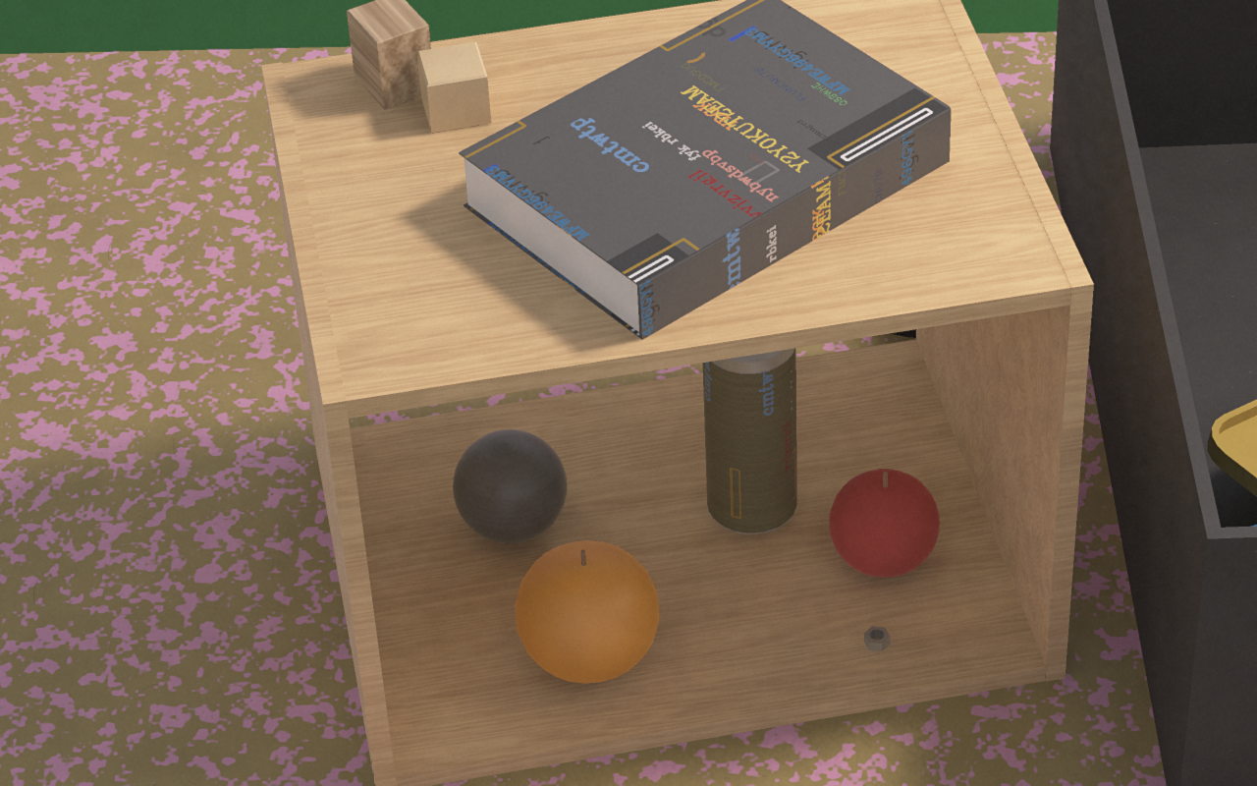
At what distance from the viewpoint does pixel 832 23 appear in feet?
5.93

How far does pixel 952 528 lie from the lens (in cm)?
190.0

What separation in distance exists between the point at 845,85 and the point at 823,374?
0.34 metres

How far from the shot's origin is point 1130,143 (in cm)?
182.7

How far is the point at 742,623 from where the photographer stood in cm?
184.9

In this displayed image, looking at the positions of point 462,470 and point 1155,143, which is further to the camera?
point 1155,143

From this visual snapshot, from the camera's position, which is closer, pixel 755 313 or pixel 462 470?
pixel 755 313

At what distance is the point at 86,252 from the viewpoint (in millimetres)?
2141

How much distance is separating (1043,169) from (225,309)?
1.806ft

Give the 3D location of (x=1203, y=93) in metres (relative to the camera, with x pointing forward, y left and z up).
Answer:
(2.146, -0.380, 0.198)

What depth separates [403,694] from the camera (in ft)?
5.97

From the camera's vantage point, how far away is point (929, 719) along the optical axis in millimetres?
1804

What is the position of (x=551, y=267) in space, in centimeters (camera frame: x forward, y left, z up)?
(165.7, 3.9, 6.4)

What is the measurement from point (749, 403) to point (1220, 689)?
1.058 ft

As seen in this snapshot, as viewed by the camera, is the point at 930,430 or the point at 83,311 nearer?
the point at 930,430

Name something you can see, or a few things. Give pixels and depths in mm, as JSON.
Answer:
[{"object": "block", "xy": [454, 87], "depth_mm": 1729}, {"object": "book", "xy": [704, 161], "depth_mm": 1661}]

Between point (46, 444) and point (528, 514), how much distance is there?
334 mm

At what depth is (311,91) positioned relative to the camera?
1779mm
